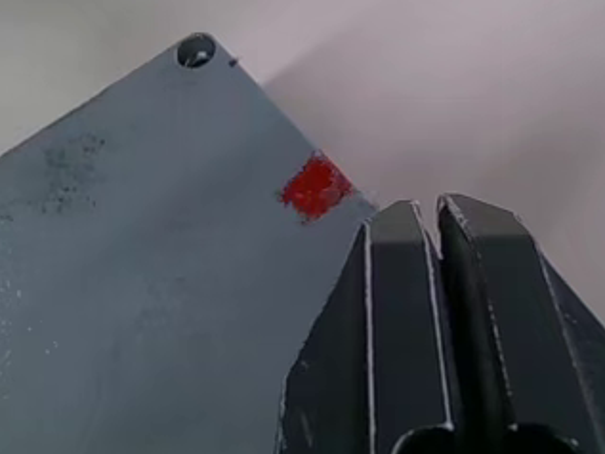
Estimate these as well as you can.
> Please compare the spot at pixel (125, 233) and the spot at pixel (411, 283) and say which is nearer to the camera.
the spot at pixel (411, 283)
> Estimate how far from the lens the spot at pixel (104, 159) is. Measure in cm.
approx. 13.1 centimetres
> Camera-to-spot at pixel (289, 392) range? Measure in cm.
approx. 6.7 centimetres
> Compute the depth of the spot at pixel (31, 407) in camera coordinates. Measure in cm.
approx. 11.3 centimetres
